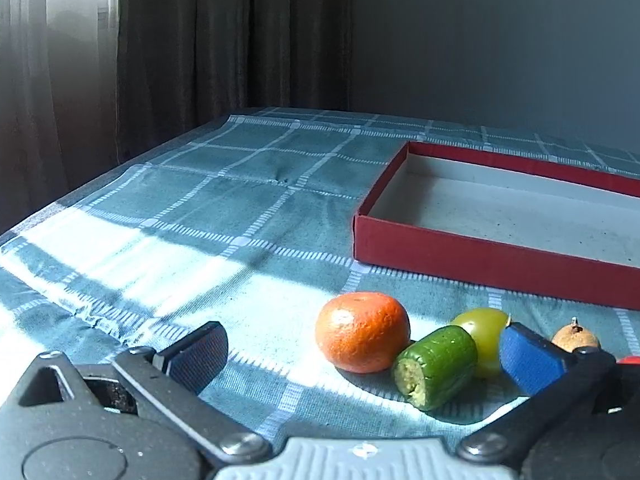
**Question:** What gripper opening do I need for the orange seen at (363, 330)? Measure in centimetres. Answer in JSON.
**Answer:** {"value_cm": 4}

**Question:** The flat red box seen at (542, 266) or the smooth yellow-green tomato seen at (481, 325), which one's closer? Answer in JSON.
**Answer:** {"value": "smooth yellow-green tomato"}

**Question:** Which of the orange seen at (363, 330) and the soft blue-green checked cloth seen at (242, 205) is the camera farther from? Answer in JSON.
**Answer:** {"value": "soft blue-green checked cloth"}

